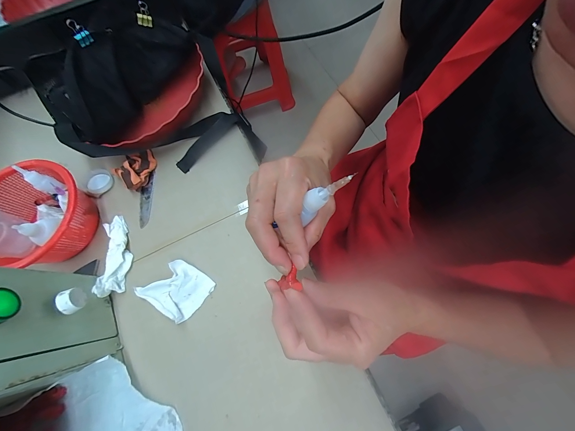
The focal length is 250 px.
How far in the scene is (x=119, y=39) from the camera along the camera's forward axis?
14.72 inches

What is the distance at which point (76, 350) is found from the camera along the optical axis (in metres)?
0.27

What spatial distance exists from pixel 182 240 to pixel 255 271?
0.12m

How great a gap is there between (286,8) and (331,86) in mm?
408

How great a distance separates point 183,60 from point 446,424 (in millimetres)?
1157

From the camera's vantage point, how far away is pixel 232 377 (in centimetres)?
30.2

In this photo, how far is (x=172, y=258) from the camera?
35.6 centimetres

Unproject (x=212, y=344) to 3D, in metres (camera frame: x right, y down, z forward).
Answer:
(-0.095, 0.163, 0.316)

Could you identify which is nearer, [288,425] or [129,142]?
[288,425]

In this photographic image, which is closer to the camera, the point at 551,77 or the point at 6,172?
the point at 551,77

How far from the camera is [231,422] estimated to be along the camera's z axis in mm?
290

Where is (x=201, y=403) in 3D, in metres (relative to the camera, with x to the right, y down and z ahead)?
(-0.103, 0.226, 0.299)

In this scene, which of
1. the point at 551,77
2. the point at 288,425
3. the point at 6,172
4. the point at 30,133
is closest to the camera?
the point at 551,77

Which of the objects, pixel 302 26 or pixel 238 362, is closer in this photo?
pixel 238 362

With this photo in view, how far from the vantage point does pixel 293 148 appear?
1.48m

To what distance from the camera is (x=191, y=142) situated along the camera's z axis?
41.4cm

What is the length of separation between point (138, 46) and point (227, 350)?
1.530ft

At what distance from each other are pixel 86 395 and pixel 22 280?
154 mm

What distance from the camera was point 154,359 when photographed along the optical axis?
31.3 centimetres

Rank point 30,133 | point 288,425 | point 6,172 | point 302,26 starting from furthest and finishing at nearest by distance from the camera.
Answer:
point 302,26, point 30,133, point 6,172, point 288,425

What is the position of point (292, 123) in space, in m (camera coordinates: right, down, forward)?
(0.027, -0.512, 1.390)

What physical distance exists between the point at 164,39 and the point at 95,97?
0.461ft

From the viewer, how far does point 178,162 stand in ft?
1.32
